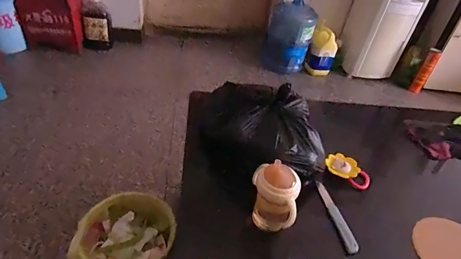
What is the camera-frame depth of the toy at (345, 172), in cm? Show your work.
Edge pixels: (327, 156), (370, 183)
Real span parallel to the image plane ≈ 12.0 cm
Span in the image = √((370 − 327)² + (183 − 156)²) = 51 px
Focal length ≈ 330 px
Depth = focal length × real span ÷ span in the image = 330 × 12.0 ÷ 51 = 77.6 cm
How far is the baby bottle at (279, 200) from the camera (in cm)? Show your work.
Edge pixels: (276, 159), (276, 231)
Real span parallel to the image plane ≈ 12.8 cm
Span in the image = 231 − 159 = 72 px
Depth = focal length × real span ÷ span in the image = 330 × 12.8 ÷ 72 = 58.7 cm
